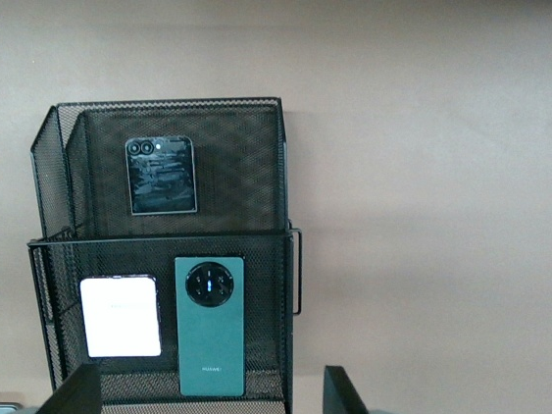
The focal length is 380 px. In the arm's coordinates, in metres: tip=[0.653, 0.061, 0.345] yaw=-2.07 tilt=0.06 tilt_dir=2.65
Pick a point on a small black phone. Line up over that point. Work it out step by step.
Small black phone: at (161, 162)
Going straight down, the gripper lands at: (227, 260)
Error right in the picture ~ -0.080 m
Error up in the picture ~ 0.097 m
Picture right, in the arm's axes = (cos(yaw), sin(yaw)) = (cos(-2.07), sin(-2.07)) = (-0.479, -0.878)
Picture up, in the arm's axes = (-sin(yaw), cos(yaw)) = (0.878, -0.479)
Move = error right * picture right + error up * picture up = -0.080 * (-0.479, -0.878) + 0.097 * (0.878, -0.479) = (0.123, 0.024) m
Goal = tip + move = (0.653, 0.061) + (0.123, 0.024) = (0.776, 0.085) m
Distance to move = sqrt(0.123**2 + 0.024**2) = 0.125 m
Already lined up (within 0.02 m)? 0.125 >= 0.02, so no
